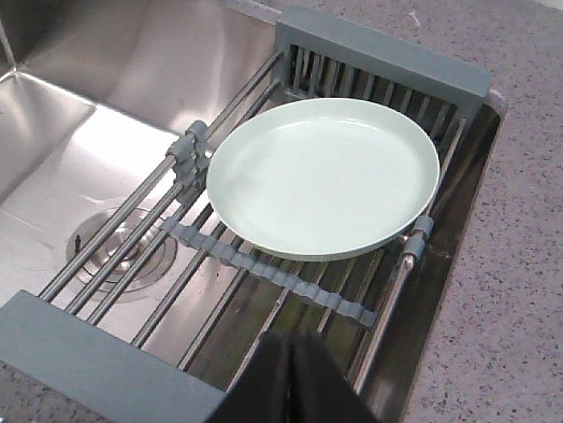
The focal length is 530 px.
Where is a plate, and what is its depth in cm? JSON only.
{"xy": [318, 179], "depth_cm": 43.2}
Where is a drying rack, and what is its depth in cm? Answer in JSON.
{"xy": [326, 57], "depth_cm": 48.1}
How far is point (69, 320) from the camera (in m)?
0.263
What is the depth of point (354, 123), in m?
0.470
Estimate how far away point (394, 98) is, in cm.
48.0
